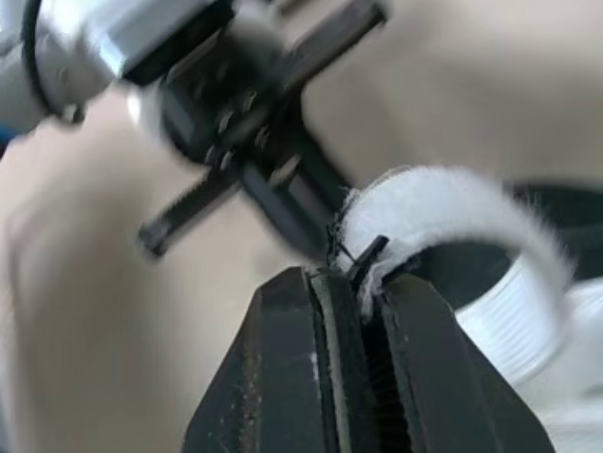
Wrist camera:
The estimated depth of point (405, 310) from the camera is 0.077 m.
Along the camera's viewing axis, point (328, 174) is 0.216 m out.
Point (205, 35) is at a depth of 0.210 m.
